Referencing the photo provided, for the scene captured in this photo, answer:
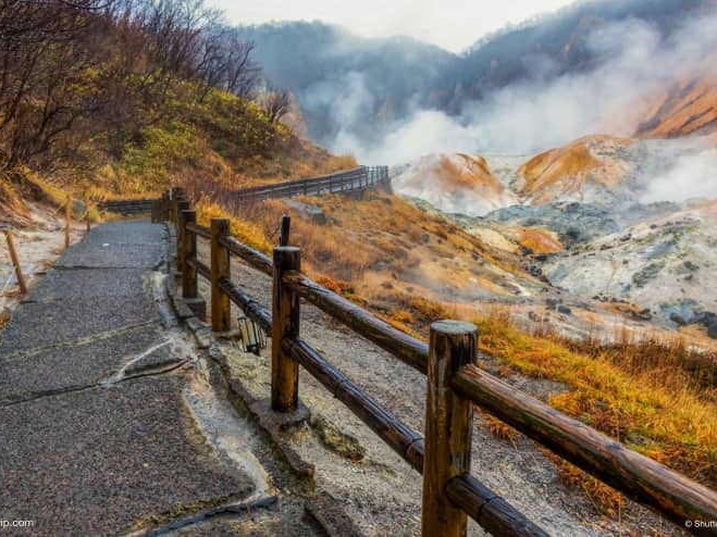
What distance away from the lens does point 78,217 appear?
12.9 meters

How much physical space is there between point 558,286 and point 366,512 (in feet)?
85.3

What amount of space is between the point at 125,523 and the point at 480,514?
1.63m

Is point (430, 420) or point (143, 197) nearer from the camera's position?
point (430, 420)

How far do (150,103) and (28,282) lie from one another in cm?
2297

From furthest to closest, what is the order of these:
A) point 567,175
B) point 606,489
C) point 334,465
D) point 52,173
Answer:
point 567,175 → point 52,173 → point 606,489 → point 334,465

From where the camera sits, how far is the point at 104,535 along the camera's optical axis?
219 cm

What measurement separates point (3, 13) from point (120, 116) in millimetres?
14699

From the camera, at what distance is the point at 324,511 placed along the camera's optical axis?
7.70 ft

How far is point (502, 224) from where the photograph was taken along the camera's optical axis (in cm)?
4190

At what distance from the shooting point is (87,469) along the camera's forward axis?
2.65 meters

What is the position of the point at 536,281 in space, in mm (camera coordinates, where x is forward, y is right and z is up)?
(25907, 9324, -654)

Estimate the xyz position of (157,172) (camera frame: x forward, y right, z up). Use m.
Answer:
(22.86, -9.36, 4.47)

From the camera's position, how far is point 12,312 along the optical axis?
5.28m

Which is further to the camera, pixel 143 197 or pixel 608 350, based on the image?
pixel 143 197

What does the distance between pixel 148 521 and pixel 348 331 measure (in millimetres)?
5451

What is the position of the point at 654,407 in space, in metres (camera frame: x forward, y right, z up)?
(6.15, 3.66, -1.72)

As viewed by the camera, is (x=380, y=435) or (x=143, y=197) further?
(x=143, y=197)

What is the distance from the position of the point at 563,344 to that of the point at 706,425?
14.1 feet

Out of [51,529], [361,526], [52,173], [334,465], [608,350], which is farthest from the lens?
[52,173]

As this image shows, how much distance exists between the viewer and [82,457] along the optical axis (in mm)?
2752

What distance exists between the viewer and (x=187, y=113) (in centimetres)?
2795

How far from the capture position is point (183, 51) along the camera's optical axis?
97.0ft
